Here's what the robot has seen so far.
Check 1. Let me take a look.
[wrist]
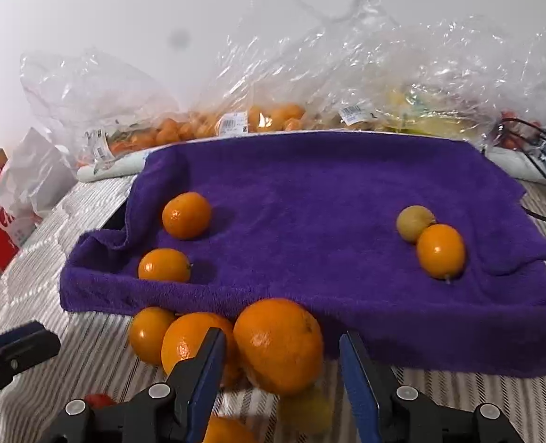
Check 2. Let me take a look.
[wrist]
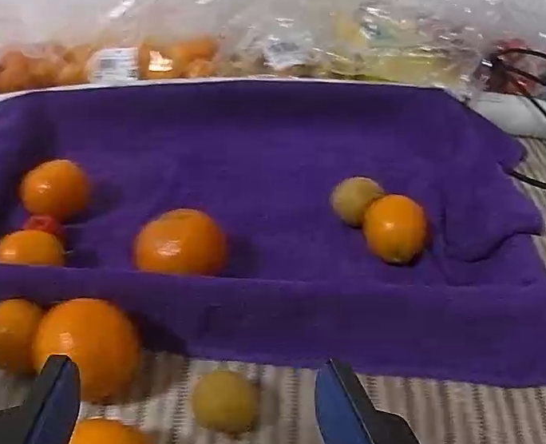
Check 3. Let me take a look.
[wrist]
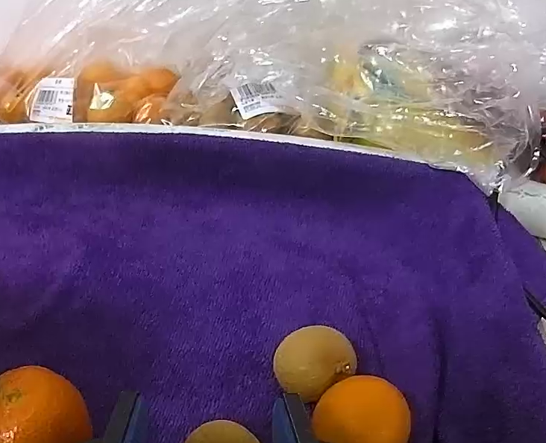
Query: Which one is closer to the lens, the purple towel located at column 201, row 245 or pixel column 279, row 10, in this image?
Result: The purple towel located at column 201, row 245 is closer.
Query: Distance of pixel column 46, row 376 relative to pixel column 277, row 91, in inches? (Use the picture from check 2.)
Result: 11.6 inches
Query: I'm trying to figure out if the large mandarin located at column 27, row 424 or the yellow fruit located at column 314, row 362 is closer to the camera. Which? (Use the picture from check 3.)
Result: It looks like the large mandarin is nearer.
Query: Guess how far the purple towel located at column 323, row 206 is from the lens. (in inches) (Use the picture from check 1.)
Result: 9.5 inches from the camera.
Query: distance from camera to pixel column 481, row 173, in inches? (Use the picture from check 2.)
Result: Roughly 10.2 inches.
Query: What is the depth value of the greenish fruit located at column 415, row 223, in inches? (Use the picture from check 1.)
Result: Maybe 7.0 inches.
